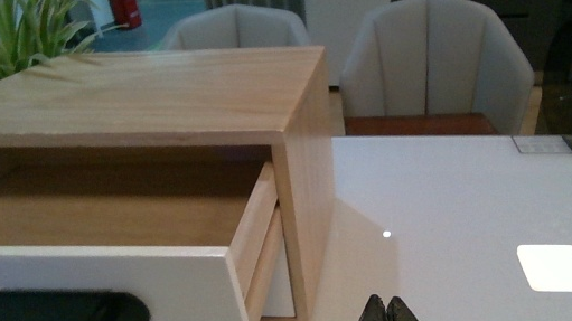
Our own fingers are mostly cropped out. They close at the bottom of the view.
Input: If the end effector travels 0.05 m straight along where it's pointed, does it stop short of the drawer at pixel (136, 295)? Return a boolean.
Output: True
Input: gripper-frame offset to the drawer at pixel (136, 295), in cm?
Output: Left by 12.7 cm, down by 9.6 cm, forward by 11.5 cm.
